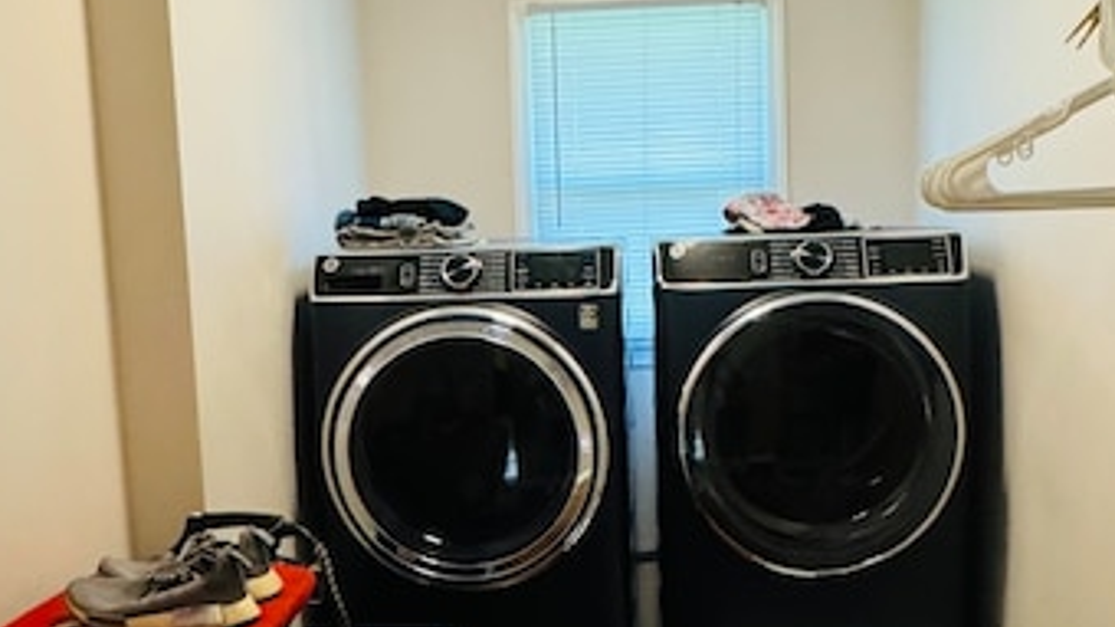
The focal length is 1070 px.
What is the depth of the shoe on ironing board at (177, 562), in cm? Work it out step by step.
Edge pixels: (93, 570), (278, 562)
Actual size: about 27.7 cm
Size in the image = sqrt((278 - 93)^2 + (570 - 562)^2) = 185 px
Distance from the camera = focal length * actual size / size in the image = 1070 * 27.7 / 185 = 160.2 cm
